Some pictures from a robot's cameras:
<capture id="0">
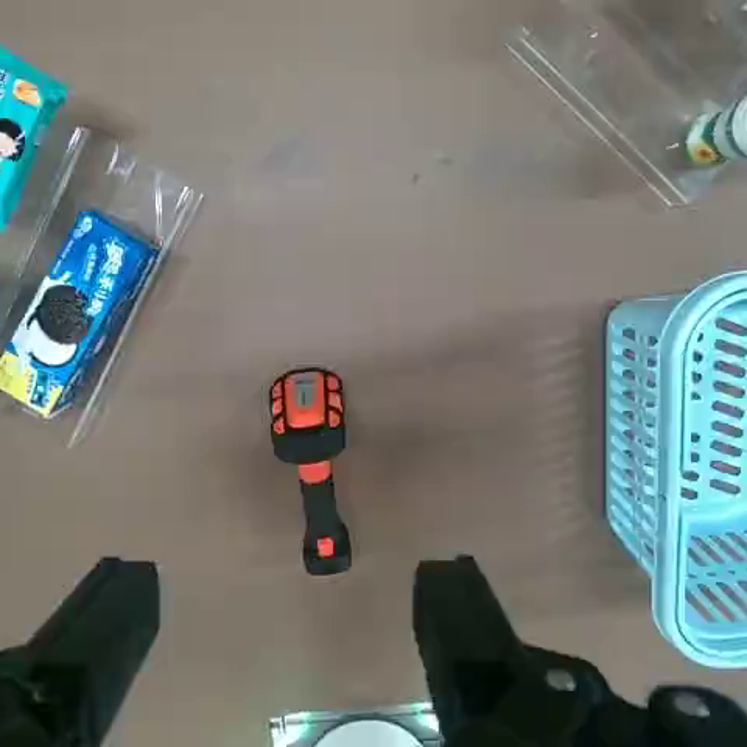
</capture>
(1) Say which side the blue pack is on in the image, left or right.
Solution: left
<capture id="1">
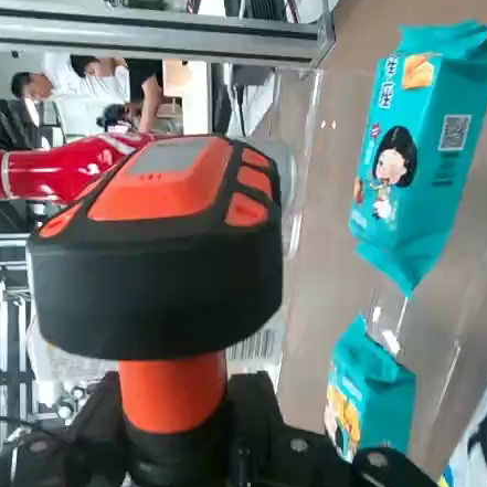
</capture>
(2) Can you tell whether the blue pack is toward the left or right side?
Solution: right
